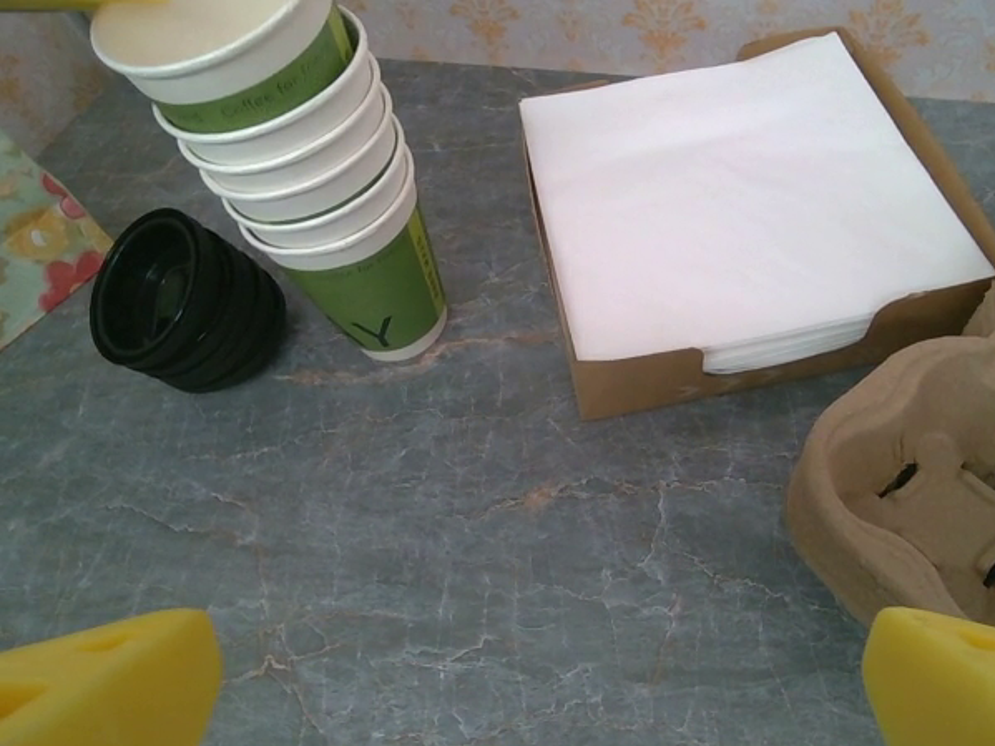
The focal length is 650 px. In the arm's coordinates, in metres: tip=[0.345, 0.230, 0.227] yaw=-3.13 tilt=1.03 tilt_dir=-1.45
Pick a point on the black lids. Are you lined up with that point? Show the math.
Black lids: pixel (185, 299)
Where the gripper would land, going straight down: (627, 744)
Error right in the image ≈ -0.211 m
Error up in the image ≈ 0.202 m
Image right, in the arm's axes = (cos(yaw), sin(yaw)) = (cos(-3.13), sin(-3.13)) = (-1.000, -0.012)
Image up, in the arm's axes = (-sin(yaw), cos(yaw)) = (0.012, -1.000)
Move = error right * image right + error up * image up = -0.211 * (-1.000, -0.012) + 0.202 * (0.012, -1.000) = (0.213, -0.199) m
Target = tip + move = (0.345, 0.230) + (0.213, -0.199) = (0.558, 0.031) m
Length of the move = sqrt(0.213^2 + (-0.199)^2) = 0.291 m
Lined up (within 0.02 m)? 0.291 >= 0.02, so no
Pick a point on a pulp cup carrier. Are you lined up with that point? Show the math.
Pulp cup carrier: pixel (947, 467)
Where the gripper would land, going straight down: (627, 744)
Error right in the image ≈ 0.138 m
Error up in the image ≈ 0.093 m
Image right, in the arm's axes = (cos(yaw), sin(yaw)) = (cos(-3.13), sin(-3.13)) = (-1.000, -0.012)
Image up, in the arm's axes = (-sin(yaw), cos(yaw)) = (0.012, -1.000)
Move = error right * image right + error up * image up = 0.138 * (-1.000, -0.012) + 0.093 * (0.012, -1.000) = (-0.137, -0.095) m
Target = tip + move = (0.345, 0.230) + (-0.137, -0.095) = (0.208, 0.135) m
Length of the move = sqrt((-0.137)^2 + (-0.095)^2) = 0.167 m
Lined up (within 0.02 m)? 0.167 >= 0.02, so no
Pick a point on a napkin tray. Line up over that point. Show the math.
Napkin tray: pixel (748, 185)
Where the gripper would land, going straight down: (627, 744)
Error right in the image ≈ 0.088 m
Error up in the image ≈ 0.263 m
Image right, in the arm's axes = (cos(yaw), sin(yaw)) = (cos(-3.13), sin(-3.13)) = (-1.000, -0.012)
Image up, in the arm's axes = (-sin(yaw), cos(yaw)) = (0.012, -1.000)
Move = error right * image right + error up * image up = 0.088 * (-1.000, -0.012) + 0.263 * (0.012, -1.000) = (-0.085, -0.264) m
Target = tip + move = (0.345, 0.230) + (-0.085, -0.264) = (0.260, -0.034) m
Length of the move = sqrt((-0.085)^2 + (-0.264)^2) = 0.277 m
Lined up before the move (within 0.02 m)? 0.277 >= 0.02, so no
